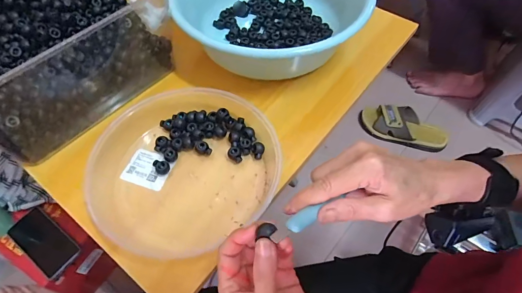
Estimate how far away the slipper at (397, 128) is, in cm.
105.3
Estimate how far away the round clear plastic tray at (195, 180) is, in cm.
42.4
